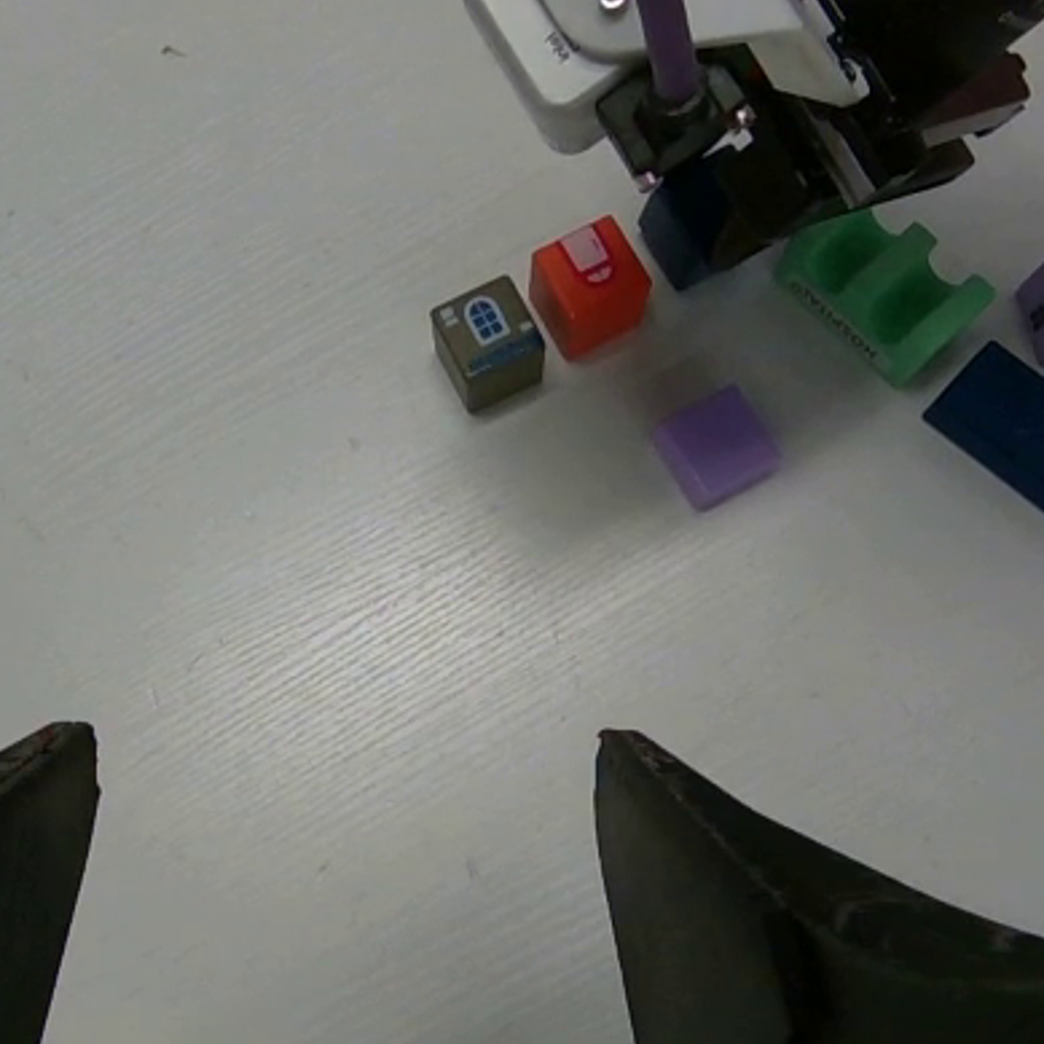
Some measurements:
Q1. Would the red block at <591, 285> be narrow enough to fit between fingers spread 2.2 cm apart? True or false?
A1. False.

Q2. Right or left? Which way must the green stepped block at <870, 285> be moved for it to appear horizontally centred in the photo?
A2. Left.

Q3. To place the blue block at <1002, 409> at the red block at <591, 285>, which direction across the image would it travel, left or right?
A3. Left.

